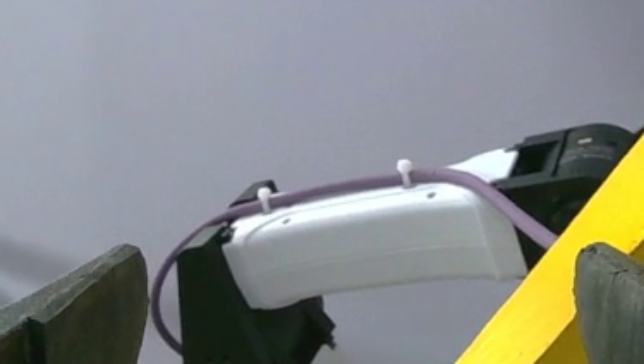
**Pick the farther one: pixel [311, 146] or pixel [418, 275].**
pixel [311, 146]

**Calculate the distance from pixel [418, 275] to pixel [339, 57]. [mm] Just the number.**
424

**camera to pixel [459, 6] distance pls
[mm] Just the number.**
757

**Please report the distance between the lens and pixel [81, 303]. [mm] Just the number.**
117

